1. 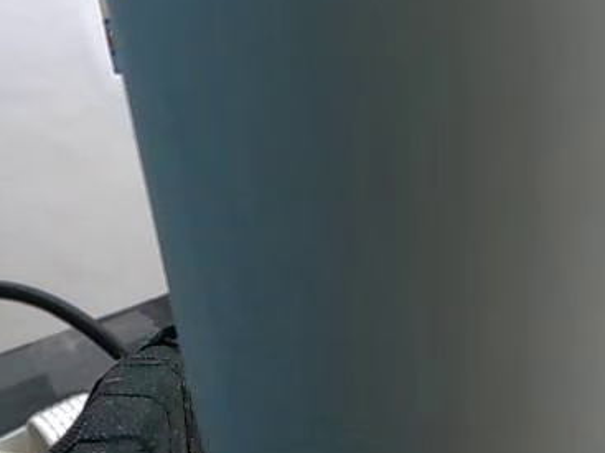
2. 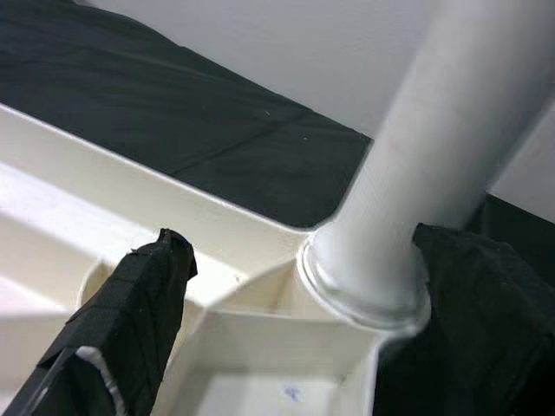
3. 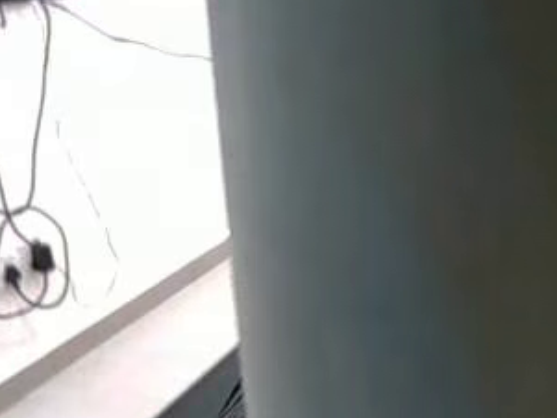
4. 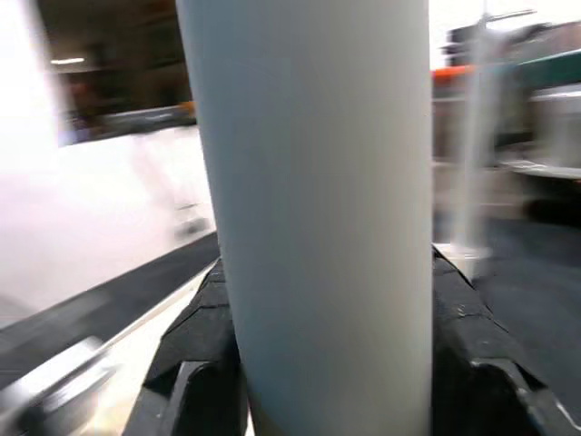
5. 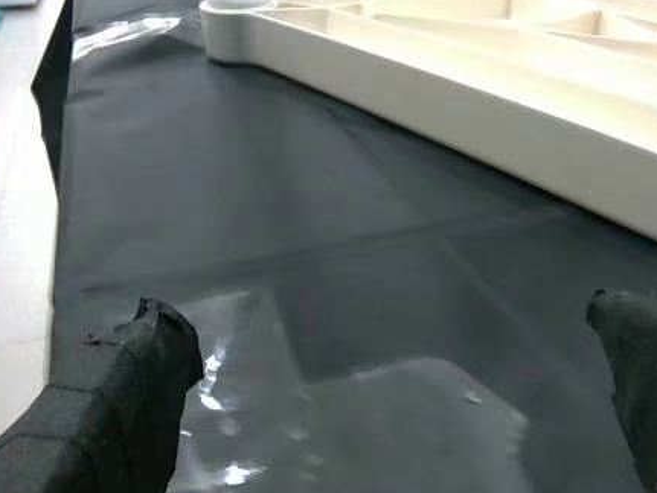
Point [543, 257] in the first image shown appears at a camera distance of 2.0 inches.
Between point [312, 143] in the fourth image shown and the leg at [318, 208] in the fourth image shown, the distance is 0.4 inches.
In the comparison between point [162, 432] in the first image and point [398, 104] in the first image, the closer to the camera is point [398, 104] in the first image.
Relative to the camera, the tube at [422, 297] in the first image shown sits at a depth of 2.0 inches.
